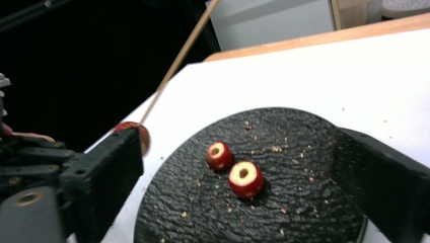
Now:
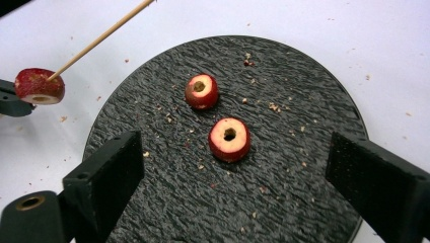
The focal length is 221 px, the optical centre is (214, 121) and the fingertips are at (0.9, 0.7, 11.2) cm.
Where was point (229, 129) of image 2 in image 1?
[242, 169]
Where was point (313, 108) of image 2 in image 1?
[305, 139]
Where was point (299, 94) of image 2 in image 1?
[292, 133]
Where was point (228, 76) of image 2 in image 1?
[237, 141]
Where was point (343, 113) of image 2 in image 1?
[330, 133]
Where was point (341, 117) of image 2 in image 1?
[329, 136]
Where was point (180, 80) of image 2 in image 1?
[202, 155]
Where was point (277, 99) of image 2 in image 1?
[277, 143]
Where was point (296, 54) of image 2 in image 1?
[280, 109]
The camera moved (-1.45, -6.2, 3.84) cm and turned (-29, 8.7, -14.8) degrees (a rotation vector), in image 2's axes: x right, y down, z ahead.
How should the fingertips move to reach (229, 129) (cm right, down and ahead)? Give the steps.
Same point in image 1: (242, 169)
Lens distortion: small
Corrected for the turn = (242, 169) rotated by (29, -8.7, 14.8) degrees = (210, 57)
Shift in y = 57 - 129 = -72 px
Pixels from centre = 57 - 121 = -64 px
Depth = (focal length × move down - pixels from centre × move ahead) / shift = (221 × (-6.2) - (-64) × 3.84) / (-72) = (-1370.2 - (-245.76)) / (-72) = -1124.44 / (-72) = 15.6 cm
Right of the camera = (x - centre x) × depth / focal length = (229 - 214) × 15.6 / 221 = 1.1 cm
Down from the camera = (y - centre y) × depth / focal length = (129 - 121) × 15.6 / 221 = 0.6 cm
Offset = (right, down, depth) - fingertips = (1.1, 0.6, 15.6) - (0.9, 0.7, 11.2) = (0.2, -0.1, 4.4) cm
Between the fingers? no
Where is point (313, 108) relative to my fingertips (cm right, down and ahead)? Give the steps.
Same point in image 1: (305, 139)
Lens distortion: small
Corrected for the turn = (305, 139) rotated by (29, -8.7, 14.8) degrees = (279, 44)
Shift in y = 44 - 108 = -64 px
Pixels from centre = 44 - 121 = -77 px
Depth = (focal length × move down - pixels from centre × move ahead) / shift = (221 × (-6.2) - (-77) × 3.84) / (-64) = (-1370.2 - (-295.68)) / (-64) = -1074.52 / (-64) = 16.8 cm
Right of the camera = (x - centre x) × depth / focal length = (313 - 214) × 16.8 / 221 = 7.5 cm
Down from the camera = (y - centre y) × depth / focal length = (108 - 121) × 16.8 / 221 = -1.0 cm
Offset = (right, down, depth) - fingertips = (7.5, -1.0, 16.8) - (0.9, 0.7, 11.2) = (6.6, -1.7, 5.6) cm
Between the fingers? no
